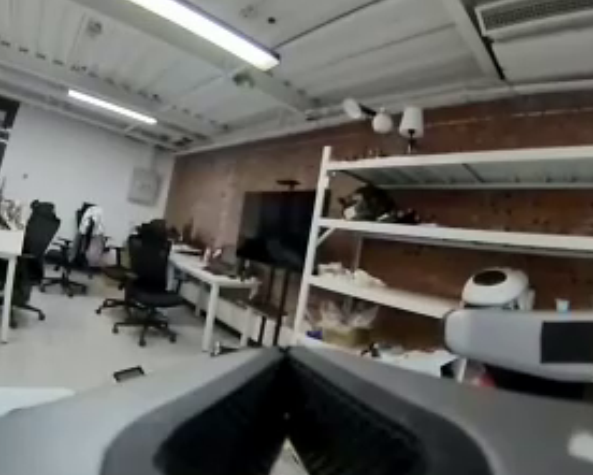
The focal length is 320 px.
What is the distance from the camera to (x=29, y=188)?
13.517 ft

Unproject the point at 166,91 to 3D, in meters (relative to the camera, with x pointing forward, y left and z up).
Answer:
(3.726, 1.692, 1.882)

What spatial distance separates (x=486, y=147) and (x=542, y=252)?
2.717 ft

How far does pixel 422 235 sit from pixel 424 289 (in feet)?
2.356

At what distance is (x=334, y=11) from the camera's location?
1.920 m

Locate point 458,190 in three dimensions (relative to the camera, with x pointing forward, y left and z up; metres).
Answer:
(2.221, -1.187, 0.324)

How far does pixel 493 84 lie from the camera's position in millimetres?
2012

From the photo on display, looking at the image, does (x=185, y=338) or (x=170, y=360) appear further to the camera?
(x=185, y=338)

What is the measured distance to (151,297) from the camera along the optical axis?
2.942m

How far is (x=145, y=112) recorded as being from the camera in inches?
151.32

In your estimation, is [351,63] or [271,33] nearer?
[271,33]

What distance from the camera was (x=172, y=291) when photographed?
3.449 meters

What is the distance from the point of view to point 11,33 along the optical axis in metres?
2.341

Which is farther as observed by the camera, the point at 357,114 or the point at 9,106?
the point at 9,106

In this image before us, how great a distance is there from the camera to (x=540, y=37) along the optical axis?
53.98 inches

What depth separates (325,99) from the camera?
3.373 meters

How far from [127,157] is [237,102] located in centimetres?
267.8

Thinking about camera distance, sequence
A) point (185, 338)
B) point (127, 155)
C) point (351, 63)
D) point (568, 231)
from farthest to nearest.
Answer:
1. point (127, 155)
2. point (185, 338)
3. point (351, 63)
4. point (568, 231)

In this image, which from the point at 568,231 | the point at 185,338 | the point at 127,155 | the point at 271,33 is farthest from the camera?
the point at 127,155

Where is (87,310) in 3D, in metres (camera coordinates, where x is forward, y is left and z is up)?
(3.263, 2.352, -0.887)

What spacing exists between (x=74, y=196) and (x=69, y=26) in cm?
307.6

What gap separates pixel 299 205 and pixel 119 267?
2.366m

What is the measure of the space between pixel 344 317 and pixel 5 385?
2211mm
